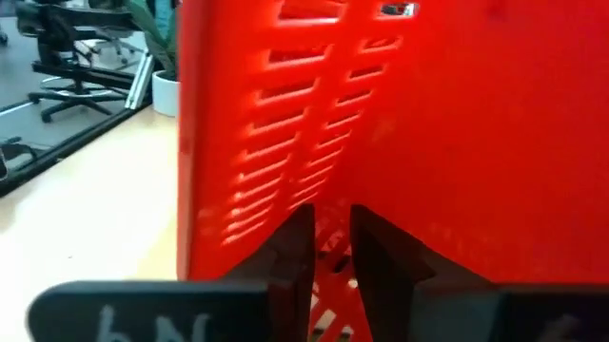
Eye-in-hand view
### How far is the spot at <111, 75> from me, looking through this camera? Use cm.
Roughly 74.7 cm.

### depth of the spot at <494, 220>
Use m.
Approximately 0.134 m.

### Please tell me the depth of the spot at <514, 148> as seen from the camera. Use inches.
Roughly 4.9 in from the viewpoint.

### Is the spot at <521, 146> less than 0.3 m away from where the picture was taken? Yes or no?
Yes

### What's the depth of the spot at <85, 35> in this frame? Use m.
It's 0.739 m away.

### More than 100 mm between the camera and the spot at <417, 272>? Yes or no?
No

